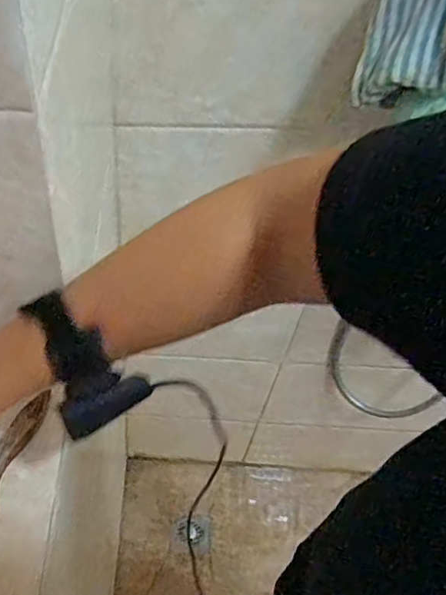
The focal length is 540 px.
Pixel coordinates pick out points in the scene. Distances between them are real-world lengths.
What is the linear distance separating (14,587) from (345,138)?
0.59 metres

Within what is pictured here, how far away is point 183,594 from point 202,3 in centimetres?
107.1

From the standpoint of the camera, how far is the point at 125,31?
2.057 feet

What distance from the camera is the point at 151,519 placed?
1204mm

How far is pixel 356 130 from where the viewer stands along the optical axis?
710mm

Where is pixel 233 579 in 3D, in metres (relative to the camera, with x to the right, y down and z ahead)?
(0.032, 0.642, 1.154)

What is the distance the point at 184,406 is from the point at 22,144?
32.92 inches

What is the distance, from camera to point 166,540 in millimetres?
1188

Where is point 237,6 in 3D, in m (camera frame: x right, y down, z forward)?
(0.001, -0.256, 0.621)

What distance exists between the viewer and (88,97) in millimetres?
675

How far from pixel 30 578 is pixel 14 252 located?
246mm

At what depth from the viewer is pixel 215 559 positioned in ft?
3.85

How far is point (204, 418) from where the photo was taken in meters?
1.14

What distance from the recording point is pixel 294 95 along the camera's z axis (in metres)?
0.68

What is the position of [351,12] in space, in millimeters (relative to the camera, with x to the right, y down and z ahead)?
(104, -244, 635)

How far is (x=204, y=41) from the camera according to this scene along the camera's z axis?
2.108 ft

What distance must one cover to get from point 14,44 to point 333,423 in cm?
102.1

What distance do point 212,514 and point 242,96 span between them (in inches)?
35.45
